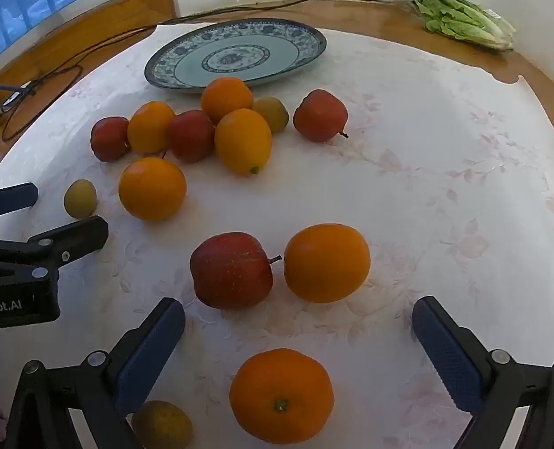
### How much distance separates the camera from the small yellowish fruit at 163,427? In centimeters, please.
Roughly 7.6 cm from the viewpoint.

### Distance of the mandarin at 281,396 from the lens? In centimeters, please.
Maybe 7.2 cm.

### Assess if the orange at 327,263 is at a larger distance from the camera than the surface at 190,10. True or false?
false

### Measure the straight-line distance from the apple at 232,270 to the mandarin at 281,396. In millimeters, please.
That's roughly 46 mm.

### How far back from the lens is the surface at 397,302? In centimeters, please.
11.0 cm or so.

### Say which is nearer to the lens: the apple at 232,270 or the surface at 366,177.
The apple at 232,270 is closer to the camera.

